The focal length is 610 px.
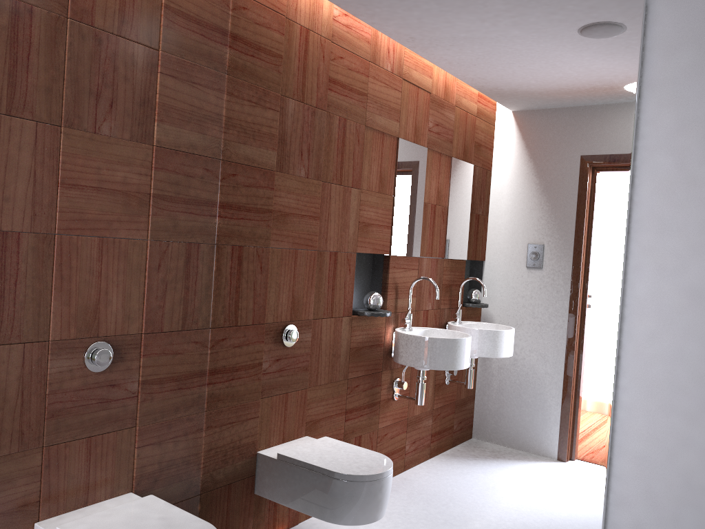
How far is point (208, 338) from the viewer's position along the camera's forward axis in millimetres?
2297

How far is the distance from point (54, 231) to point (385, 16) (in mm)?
1188

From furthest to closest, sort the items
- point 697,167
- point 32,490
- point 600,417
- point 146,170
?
point 146,170, point 32,490, point 600,417, point 697,167

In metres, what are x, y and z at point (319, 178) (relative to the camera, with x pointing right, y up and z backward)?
(-0.11, 0.28, -2.01)

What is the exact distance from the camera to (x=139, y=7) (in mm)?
1976

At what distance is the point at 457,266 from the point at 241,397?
970 millimetres

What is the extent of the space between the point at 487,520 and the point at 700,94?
119 cm

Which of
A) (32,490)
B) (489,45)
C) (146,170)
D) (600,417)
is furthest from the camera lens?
(146,170)

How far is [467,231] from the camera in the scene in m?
1.70

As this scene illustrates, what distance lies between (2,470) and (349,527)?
3.37 feet

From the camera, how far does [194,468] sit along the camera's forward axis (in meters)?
2.29

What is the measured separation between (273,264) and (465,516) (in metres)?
1.01

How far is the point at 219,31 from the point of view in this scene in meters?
2.24

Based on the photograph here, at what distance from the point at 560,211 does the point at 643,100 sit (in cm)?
32

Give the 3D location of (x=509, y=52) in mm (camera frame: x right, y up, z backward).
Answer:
(422, 568, -1637)

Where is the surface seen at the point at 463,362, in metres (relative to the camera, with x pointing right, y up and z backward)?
(0.31, -0.27, -1.70)

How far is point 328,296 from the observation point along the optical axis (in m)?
1.98

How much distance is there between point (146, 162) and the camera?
80.2 inches

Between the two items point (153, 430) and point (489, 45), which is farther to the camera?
point (153, 430)

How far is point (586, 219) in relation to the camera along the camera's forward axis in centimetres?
151

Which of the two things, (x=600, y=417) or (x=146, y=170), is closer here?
(x=600, y=417)

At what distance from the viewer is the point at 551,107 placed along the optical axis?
5.15ft

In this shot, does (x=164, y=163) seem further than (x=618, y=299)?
Yes
